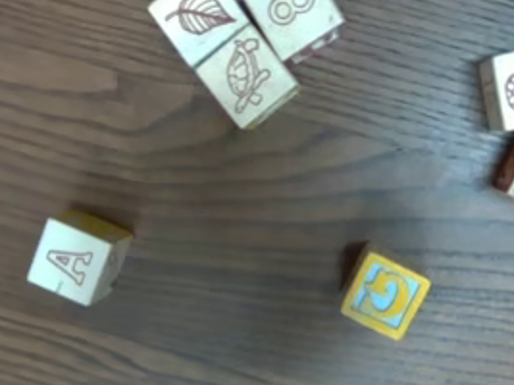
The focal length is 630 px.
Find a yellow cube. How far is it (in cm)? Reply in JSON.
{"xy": [387, 289], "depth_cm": 26.5}
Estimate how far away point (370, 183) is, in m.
0.288
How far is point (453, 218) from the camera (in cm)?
29.0
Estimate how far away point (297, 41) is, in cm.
24.8
